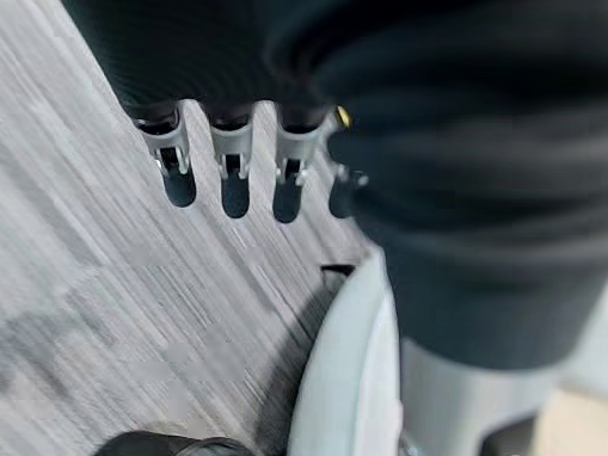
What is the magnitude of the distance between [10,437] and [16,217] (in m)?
0.309

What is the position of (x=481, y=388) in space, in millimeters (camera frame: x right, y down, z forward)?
(29, 26, 59)

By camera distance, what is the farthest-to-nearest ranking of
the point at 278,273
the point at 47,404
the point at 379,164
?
the point at 278,273 > the point at 47,404 > the point at 379,164

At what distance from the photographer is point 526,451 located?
0.216 ft

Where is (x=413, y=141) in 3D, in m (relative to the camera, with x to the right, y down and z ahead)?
(0.015, -0.012, 0.054)

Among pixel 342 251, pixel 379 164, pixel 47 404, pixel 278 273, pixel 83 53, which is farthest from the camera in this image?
pixel 342 251

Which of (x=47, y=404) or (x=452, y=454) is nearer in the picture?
(x=452, y=454)

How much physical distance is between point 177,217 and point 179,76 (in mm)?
684

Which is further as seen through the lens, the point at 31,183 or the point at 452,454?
the point at 31,183

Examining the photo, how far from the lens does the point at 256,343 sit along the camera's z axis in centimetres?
78.3

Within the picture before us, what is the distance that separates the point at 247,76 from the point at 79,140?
67.9 centimetres

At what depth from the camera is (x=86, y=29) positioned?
2.76 inches

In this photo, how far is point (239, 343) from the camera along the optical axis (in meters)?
0.753

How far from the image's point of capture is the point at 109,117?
679 millimetres

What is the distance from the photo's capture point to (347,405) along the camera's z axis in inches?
23.16

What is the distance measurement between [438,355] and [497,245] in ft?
0.072

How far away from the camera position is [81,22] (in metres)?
0.069

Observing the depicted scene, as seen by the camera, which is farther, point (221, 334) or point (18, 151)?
point (221, 334)

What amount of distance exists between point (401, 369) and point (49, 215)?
651 millimetres

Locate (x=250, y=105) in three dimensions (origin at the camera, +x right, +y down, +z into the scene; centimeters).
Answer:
(-1.7, -3.8, 12.3)

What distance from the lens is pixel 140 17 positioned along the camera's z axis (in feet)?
0.208

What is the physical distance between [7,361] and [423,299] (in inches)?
24.77

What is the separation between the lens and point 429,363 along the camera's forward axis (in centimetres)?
6.4
